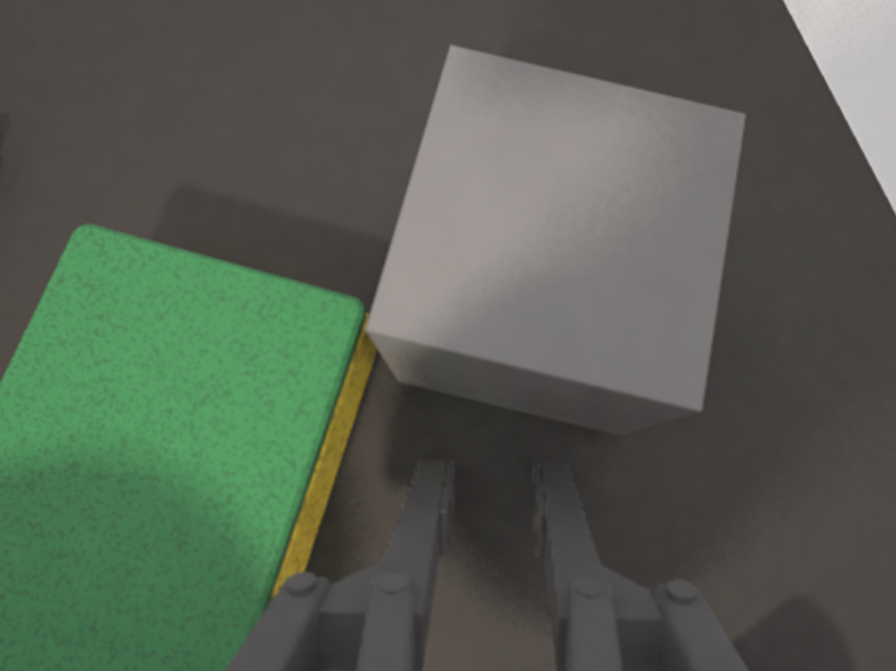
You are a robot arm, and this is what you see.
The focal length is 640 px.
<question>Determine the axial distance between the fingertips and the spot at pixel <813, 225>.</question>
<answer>Roughly 41 millimeters</answer>
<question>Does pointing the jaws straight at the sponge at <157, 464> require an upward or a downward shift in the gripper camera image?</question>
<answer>Up</answer>
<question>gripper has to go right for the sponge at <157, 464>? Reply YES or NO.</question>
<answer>NO</answer>
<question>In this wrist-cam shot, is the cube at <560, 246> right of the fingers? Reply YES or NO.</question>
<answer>YES</answer>
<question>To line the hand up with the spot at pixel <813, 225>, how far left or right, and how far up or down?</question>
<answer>Right 90 millimeters / up 58 millimeters</answer>
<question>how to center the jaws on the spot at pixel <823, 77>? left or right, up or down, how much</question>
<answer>Right 99 millimeters / up 100 millimeters</answer>
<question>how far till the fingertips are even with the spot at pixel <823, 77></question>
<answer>Roughly 64 millimeters</answer>
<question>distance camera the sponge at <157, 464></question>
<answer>Roughly 127 millimeters</answer>
